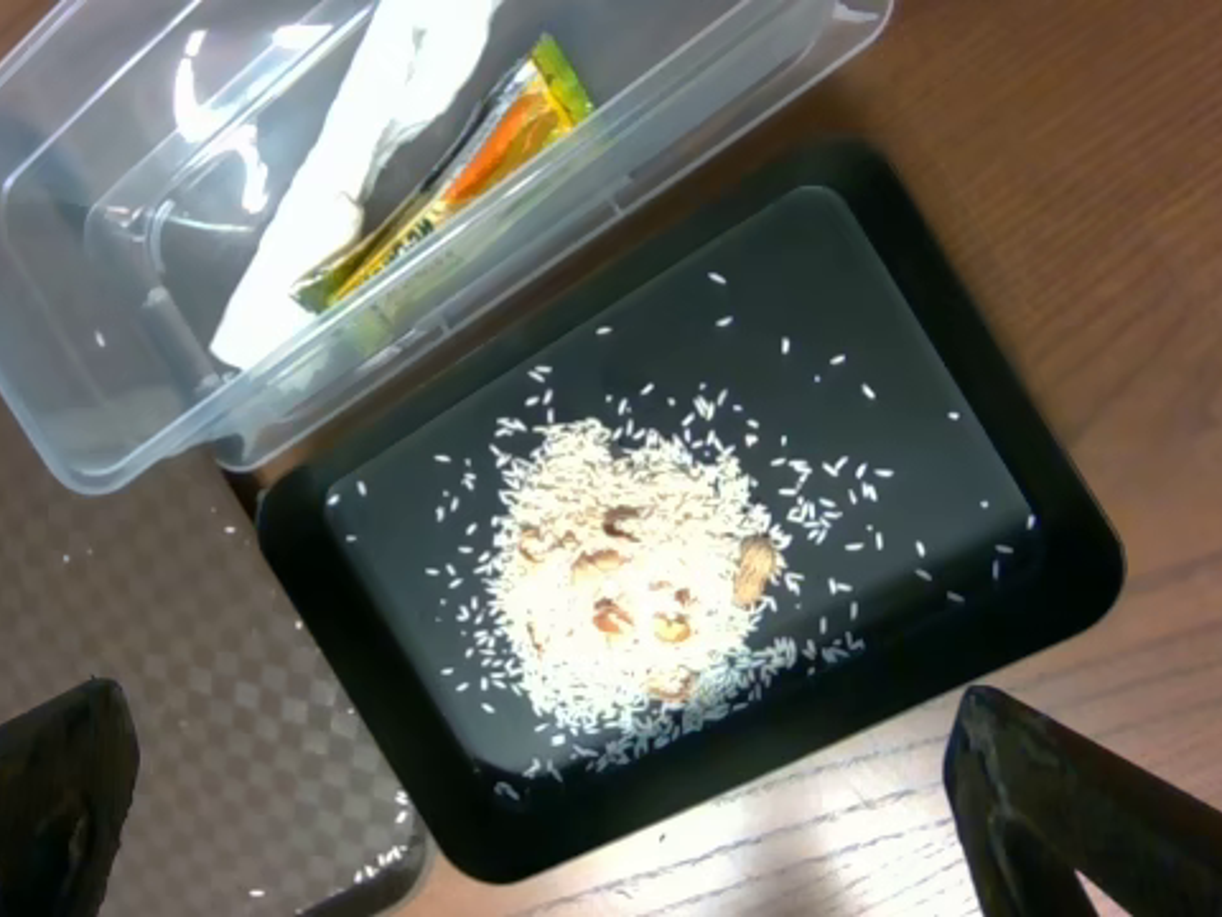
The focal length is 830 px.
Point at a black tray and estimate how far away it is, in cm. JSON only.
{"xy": [805, 258], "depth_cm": 30.6}
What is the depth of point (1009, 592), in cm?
30.3
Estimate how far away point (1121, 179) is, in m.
0.278
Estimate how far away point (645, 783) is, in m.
0.340
